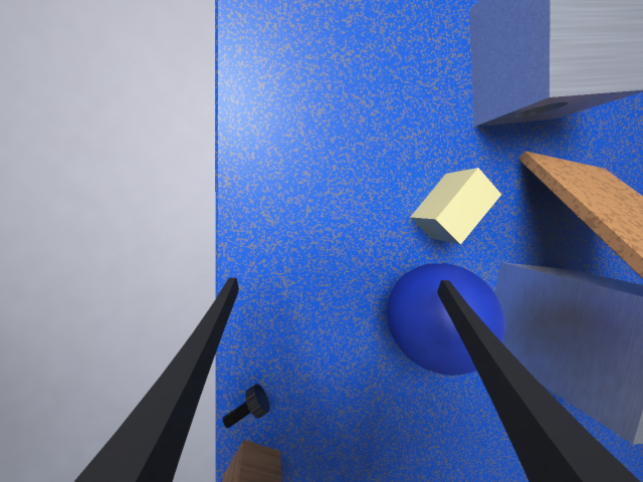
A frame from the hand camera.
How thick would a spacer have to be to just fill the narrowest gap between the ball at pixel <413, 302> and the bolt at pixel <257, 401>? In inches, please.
3.7
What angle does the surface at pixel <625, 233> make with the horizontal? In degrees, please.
48
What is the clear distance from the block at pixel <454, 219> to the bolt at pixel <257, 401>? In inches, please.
6.3
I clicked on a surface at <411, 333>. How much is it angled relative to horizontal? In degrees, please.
64
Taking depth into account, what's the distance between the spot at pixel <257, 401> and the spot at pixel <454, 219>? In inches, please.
6.7
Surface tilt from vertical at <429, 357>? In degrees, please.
40
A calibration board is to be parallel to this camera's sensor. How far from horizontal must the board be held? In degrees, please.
14
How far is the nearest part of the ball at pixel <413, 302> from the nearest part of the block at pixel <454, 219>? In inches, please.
0.5
